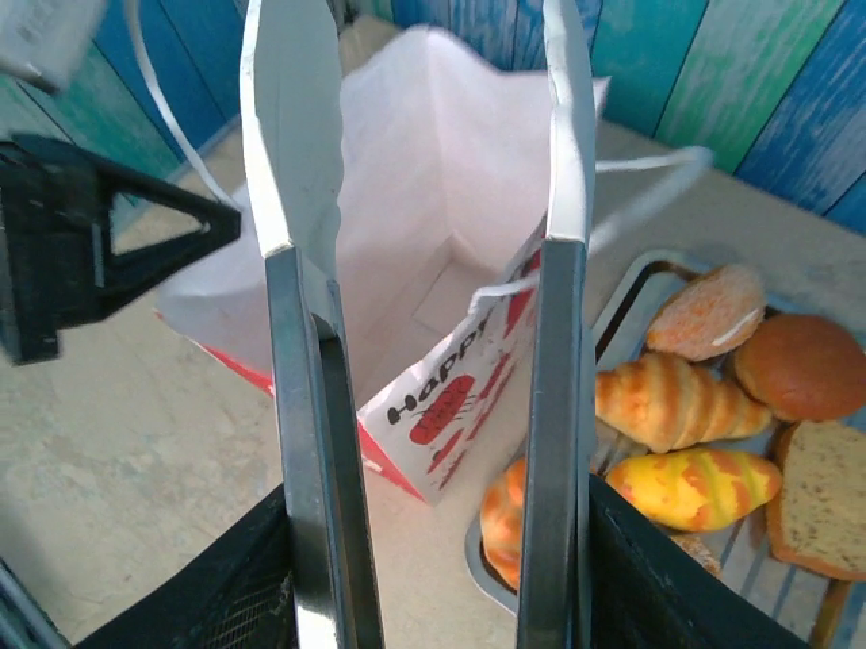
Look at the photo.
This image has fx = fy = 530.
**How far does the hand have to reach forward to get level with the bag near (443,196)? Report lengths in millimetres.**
346 millimeters more.

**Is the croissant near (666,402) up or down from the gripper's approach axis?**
For pointing at the croissant near (666,402), the required vertical shift in the gripper's frame is down.

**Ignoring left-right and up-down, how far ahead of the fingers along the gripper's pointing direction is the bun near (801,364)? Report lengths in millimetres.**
Still 288 millimeters.

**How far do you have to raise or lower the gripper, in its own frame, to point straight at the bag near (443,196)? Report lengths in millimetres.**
The TCP, moving up or down in the gripper's frame to center on the bag near (443,196), needs to go 34 millimeters down.

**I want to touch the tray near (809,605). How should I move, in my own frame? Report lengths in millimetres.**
You'd move 272 millimeters right, 290 millimeters down and 179 millimeters forward.

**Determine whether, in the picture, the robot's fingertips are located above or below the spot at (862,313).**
The robot's fingertips appear below the spot at (862,313) in the picture.

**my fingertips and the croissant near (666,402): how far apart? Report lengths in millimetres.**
Looks like 358 millimeters.

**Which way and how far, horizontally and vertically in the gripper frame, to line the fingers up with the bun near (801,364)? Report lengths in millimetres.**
To center the bun near (801,364) on the tool axis, the gripper moves 288 millimeters right and 151 millimeters down.

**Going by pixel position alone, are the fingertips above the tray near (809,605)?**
Yep.

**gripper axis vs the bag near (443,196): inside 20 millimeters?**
nope

